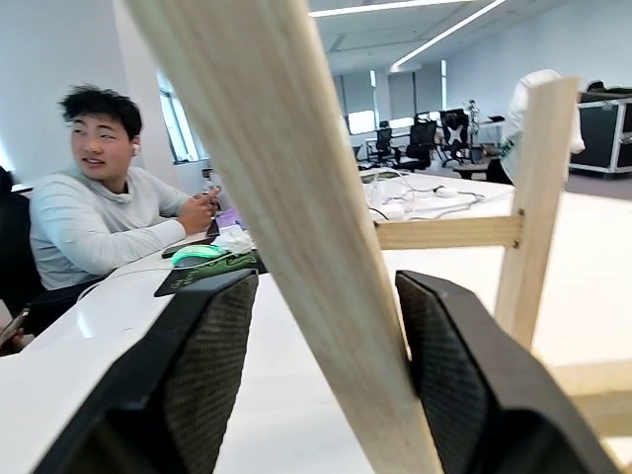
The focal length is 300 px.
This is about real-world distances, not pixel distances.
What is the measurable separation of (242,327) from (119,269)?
0.85 meters

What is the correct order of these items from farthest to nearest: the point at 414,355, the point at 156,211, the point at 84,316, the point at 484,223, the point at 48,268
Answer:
the point at 156,211, the point at 48,268, the point at 84,316, the point at 484,223, the point at 414,355

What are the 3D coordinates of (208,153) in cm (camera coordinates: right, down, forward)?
(-2.4, -2.2, 6.2)

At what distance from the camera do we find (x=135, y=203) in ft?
3.52

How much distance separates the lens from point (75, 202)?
2.707 feet

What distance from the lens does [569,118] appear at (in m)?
0.13

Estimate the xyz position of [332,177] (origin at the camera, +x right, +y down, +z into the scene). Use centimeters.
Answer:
(0.2, -1.7, 6.3)

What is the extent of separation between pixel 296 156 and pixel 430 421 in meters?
0.07

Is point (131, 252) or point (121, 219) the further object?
point (121, 219)

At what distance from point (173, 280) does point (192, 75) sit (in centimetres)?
64.5

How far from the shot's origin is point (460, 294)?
72 millimetres

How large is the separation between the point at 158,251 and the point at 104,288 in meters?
0.23

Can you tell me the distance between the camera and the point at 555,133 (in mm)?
133

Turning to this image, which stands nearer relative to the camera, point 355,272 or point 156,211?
point 355,272

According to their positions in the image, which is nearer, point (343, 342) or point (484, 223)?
point (343, 342)

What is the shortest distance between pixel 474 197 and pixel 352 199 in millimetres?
920

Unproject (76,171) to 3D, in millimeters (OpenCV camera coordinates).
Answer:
(-747, -266, 908)

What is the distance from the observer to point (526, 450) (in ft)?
0.15

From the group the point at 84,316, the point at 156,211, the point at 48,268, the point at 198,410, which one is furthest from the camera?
the point at 156,211

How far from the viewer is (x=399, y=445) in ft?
0.30

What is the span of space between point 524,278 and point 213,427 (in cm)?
16.4

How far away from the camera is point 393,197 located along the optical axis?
3.345 ft

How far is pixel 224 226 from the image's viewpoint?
78.2 cm
